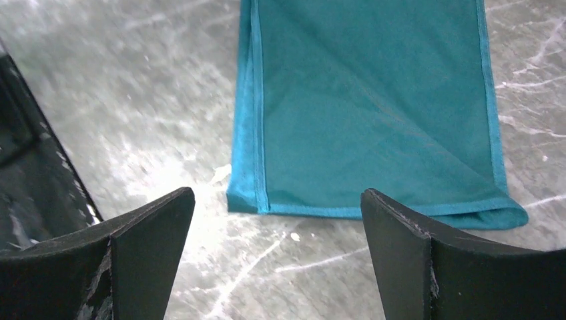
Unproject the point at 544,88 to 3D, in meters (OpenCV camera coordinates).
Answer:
(0.233, -0.064, 0.260)

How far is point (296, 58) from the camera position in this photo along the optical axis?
0.915 feet

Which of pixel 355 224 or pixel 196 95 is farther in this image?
pixel 196 95

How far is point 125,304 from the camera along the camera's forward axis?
8.6 cm

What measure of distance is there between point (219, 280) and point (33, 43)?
1.065 ft

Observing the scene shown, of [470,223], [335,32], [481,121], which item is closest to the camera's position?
[470,223]

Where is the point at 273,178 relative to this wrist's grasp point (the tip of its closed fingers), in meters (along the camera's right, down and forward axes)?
(-0.007, -0.001, 0.106)

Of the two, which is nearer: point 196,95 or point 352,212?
point 352,212

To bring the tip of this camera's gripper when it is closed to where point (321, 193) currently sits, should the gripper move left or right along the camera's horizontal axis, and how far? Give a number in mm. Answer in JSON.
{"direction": "right", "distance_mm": 34}

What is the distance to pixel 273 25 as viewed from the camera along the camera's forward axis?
28.6cm

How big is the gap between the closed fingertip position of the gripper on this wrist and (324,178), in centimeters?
11.0

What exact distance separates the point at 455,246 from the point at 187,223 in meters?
0.116

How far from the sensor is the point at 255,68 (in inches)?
10.88

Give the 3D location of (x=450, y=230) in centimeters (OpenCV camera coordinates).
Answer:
(4.9, 2.2, 8.7)

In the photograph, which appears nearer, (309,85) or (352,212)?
(352,212)

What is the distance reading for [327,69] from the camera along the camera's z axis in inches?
10.85

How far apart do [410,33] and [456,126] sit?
100 mm

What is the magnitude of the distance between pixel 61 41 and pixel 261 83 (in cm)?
23.0

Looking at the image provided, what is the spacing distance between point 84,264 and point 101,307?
0.015m

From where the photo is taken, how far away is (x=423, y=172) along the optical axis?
0.248 m

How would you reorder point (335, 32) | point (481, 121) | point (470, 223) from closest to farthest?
1. point (470, 223)
2. point (481, 121)
3. point (335, 32)

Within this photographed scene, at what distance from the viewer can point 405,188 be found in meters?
0.245

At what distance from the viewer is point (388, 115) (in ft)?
0.861

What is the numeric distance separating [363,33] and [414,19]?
0.171ft

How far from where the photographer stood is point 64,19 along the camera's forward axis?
0.316 meters

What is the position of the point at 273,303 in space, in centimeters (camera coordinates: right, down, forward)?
(-1.2, 12.1, 24.0)

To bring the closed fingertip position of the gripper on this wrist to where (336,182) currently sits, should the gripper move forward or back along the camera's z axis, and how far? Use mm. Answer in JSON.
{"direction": "forward", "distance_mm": 102}
